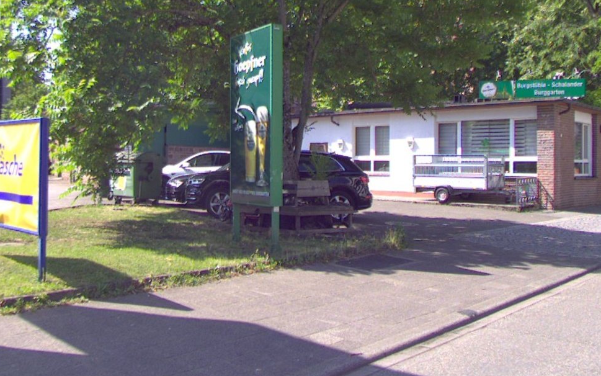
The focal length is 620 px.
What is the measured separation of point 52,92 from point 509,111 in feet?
55.5

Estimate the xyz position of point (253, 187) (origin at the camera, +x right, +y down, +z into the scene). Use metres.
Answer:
(-0.73, 0.00, 9.41)

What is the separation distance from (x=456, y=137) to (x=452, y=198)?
2288 mm

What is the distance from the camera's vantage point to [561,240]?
13.2 meters

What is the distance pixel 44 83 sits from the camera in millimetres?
8676

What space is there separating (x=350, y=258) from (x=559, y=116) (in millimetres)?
13698

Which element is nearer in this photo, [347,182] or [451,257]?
[451,257]

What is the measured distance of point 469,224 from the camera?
15164 millimetres

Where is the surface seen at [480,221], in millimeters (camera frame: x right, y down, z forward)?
(4329, 775, 16032)

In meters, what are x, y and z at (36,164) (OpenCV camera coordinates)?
(-2.80, -0.23, 6.23)

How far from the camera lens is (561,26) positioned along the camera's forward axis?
133 feet

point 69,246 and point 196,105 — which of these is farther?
point 196,105

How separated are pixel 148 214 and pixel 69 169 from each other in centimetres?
373

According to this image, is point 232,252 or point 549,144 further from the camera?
point 549,144

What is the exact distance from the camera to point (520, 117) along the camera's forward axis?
70.7ft

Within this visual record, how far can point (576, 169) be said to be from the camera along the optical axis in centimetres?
2206

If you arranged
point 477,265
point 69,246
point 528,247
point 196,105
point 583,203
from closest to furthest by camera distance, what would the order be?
point 69,246 < point 477,265 < point 528,247 < point 196,105 < point 583,203

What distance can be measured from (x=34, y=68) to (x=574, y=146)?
700 inches

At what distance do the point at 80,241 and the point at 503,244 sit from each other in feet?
24.9

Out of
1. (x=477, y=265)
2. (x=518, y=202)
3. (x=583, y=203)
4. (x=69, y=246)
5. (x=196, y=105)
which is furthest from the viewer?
(x=583, y=203)

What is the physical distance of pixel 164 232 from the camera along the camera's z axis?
10.3 meters

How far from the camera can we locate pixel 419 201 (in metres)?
21.4

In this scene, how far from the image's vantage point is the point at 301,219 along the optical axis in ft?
37.2
